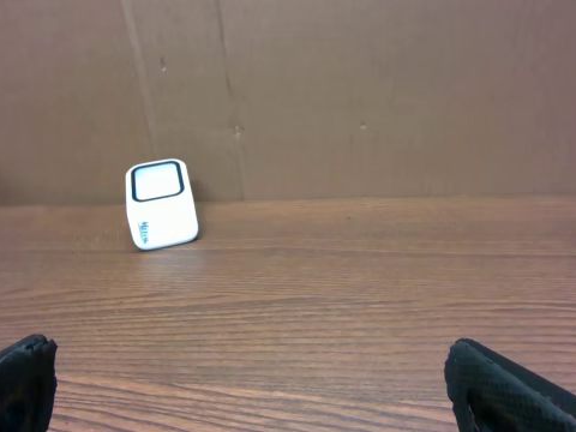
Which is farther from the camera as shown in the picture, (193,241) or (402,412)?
(193,241)

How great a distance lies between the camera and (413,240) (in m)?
0.50

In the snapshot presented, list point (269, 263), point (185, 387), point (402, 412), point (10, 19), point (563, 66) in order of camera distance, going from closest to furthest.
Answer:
point (402, 412), point (185, 387), point (269, 263), point (563, 66), point (10, 19)

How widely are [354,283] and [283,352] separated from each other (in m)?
0.12

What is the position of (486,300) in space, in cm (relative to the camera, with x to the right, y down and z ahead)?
(19.1, 8.2, 38.9)

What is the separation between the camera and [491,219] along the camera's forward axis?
537mm

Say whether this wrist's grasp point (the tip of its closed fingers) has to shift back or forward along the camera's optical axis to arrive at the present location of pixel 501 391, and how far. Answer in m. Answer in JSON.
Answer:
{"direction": "back", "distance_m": 0.017}

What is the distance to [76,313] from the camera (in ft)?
1.34

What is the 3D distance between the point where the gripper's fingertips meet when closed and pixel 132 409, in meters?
0.26

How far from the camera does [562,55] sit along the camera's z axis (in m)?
0.51

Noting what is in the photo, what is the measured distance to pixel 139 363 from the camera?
13.36 inches

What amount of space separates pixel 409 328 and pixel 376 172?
303mm

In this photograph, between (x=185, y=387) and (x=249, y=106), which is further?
(x=249, y=106)

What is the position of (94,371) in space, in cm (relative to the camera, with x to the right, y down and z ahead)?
(-17.3, 13.8, 33.3)

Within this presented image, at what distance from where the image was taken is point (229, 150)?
62.7 cm

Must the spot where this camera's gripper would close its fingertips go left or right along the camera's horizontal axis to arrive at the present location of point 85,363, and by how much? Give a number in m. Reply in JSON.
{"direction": "left", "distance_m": 0.178}

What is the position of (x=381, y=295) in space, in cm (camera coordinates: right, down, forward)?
(9.4, 8.2, 40.6)

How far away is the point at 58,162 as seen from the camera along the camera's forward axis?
68.2 cm

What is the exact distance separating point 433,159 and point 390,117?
0.09 metres

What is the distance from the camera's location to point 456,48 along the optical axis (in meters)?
0.52

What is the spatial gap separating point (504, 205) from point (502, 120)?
0.12 metres

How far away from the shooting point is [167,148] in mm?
639

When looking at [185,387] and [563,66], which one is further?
[563,66]

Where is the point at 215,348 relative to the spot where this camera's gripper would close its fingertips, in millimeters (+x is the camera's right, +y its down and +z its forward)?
(-60, 87, 257)

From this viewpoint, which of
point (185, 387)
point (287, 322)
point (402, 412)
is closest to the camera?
point (402, 412)

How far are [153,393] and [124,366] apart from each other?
0.154 feet

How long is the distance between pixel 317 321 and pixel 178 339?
13.4cm
